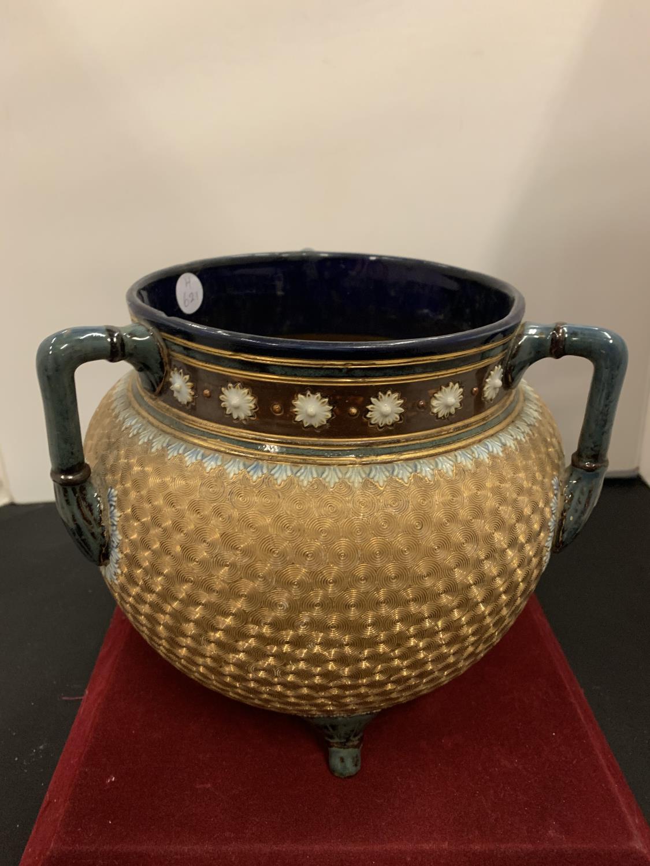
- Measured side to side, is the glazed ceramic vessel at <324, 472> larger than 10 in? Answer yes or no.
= No
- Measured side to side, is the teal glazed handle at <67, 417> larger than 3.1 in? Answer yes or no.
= No
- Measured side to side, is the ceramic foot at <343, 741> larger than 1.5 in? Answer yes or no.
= No
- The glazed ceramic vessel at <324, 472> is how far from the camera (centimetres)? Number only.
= 35.9
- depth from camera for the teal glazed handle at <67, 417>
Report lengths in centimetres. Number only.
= 37.5
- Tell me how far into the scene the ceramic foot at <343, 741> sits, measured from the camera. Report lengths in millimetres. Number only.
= 447
